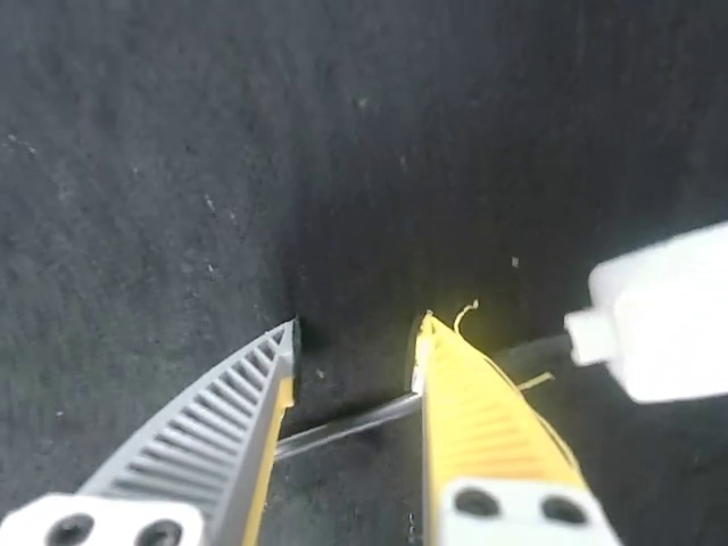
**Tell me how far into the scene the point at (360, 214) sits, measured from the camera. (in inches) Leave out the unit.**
4.5

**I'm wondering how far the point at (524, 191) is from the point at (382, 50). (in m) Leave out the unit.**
0.042

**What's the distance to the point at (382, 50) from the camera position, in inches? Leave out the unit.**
3.9

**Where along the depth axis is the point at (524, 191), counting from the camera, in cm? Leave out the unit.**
11.2

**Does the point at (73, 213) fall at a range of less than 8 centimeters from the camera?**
No

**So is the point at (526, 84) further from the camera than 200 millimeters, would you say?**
No

